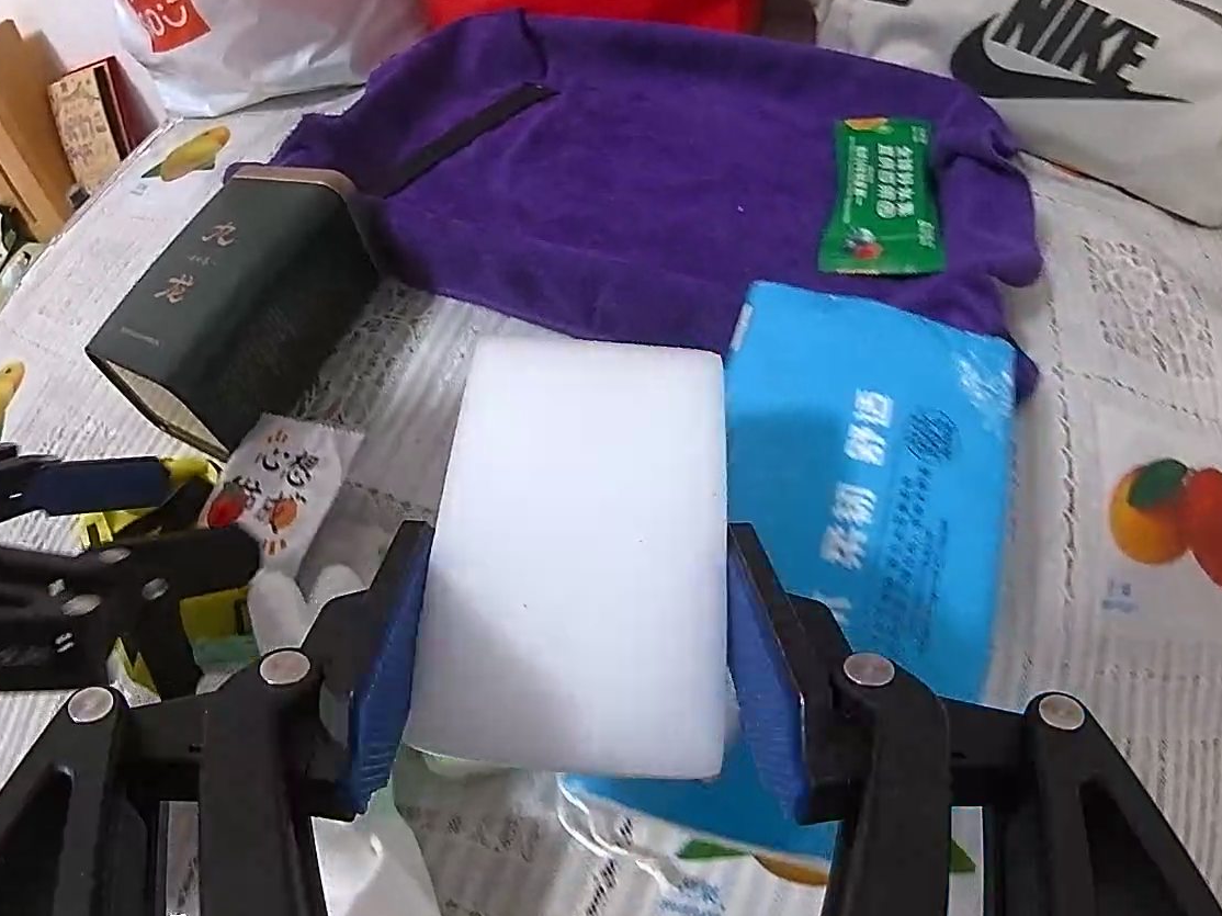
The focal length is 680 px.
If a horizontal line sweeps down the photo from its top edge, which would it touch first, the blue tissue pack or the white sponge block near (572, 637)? the blue tissue pack
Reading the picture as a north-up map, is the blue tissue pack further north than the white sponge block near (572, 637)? yes
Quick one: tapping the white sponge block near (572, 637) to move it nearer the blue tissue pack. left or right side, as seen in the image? left
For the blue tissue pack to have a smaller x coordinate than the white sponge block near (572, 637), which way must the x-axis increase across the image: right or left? left
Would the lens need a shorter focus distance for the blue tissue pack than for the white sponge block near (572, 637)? no
